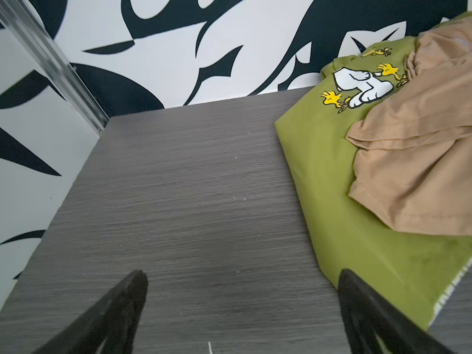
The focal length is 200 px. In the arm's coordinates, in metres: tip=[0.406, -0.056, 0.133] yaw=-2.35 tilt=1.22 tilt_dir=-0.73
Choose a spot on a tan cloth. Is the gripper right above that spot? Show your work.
Tan cloth: at (435, 138)
Where the gripper would land: (256, 323)
Gap right in the image ≈ 0.198 m
Gap up in the image ≈ 0.131 m
Image right, in the arm's axes = (cos(yaw), sin(yaw)) = (cos(-2.35), sin(-2.35)) = (-0.703, -0.711)
Image up, in the arm's axes = (-sin(yaw), cos(yaw)) = (0.711, -0.703)
Move = gap right × image right + gap up × image up = 0.198 × (-0.703, -0.711) + 0.131 × (0.711, -0.703) = (-0.046, -0.233) m
Target = tip + move = (0.406, -0.056) + (-0.046, -0.233) = (0.360, -0.289) m
Distance to move = √((-0.046)² + (-0.233)²) = 0.237 m
Lined up (within 0.02 m)? 0.237 ≥ 0.02, so no
